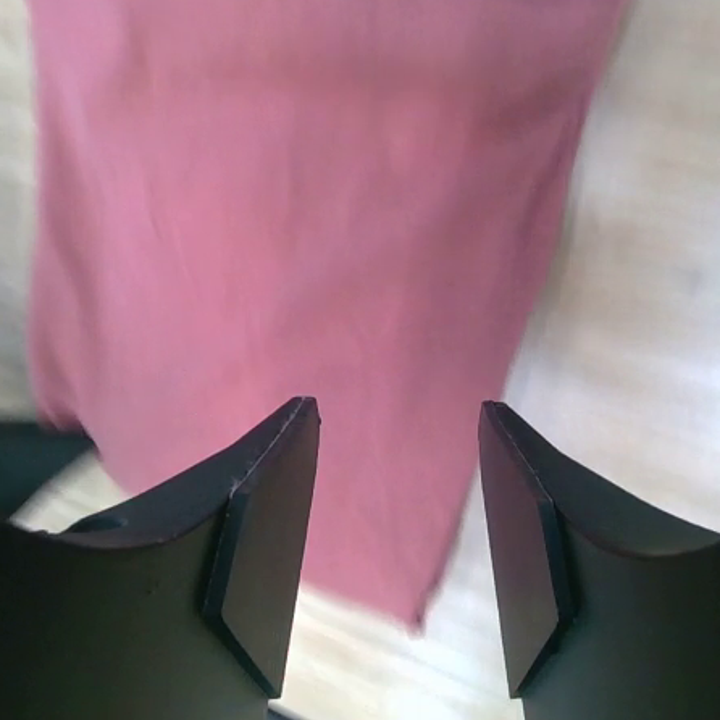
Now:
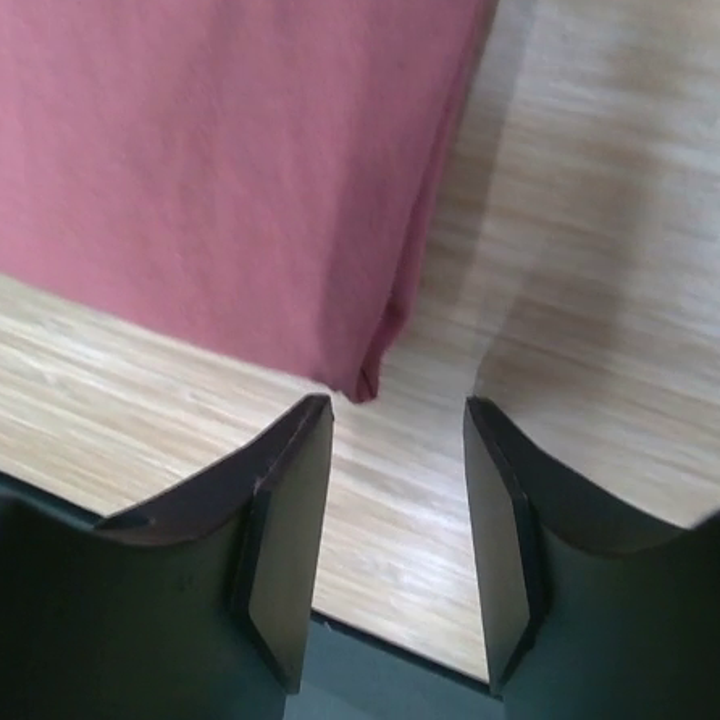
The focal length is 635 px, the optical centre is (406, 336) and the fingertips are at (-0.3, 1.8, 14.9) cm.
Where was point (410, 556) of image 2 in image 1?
[433, 709]
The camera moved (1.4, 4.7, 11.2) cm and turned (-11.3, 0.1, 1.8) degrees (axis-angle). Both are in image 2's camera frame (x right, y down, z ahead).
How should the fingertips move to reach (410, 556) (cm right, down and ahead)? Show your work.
Match in image 1: (433, 709)
Lens distortion: small
With the camera's turn undone = (433, 709) rotated by (11.3, -0.1, -1.8) degrees = (438, 555)
Shift in x = 438 - 410 = 28 px
Pixels from centre = 438 - 406 = 32 px
Depth = (focal length · move right - pixels from centre · move ahead) / shift = (635 · 1.4 - 32 · 11.2) / 28 = (889 - 358.4) / 28 = 530.6 / 28 = 18.9 cm
Right of the camera = (x - centre x) · depth / focal length = (410 - 406) · 18.9 / 635 = 0.1 cm
Down from the camera = (y - centre y) · depth / focal length = (556 - 336) · 18.9 / 635 = 6.5 cm
From the fingertips = (right, down, depth) - fingertips = (0.1, 6.5, 18.9) - (-0.3, 1.8, 14.9) = (0.4, 4.7, 4.0) cm
Would closing now pinch that exact spot? no
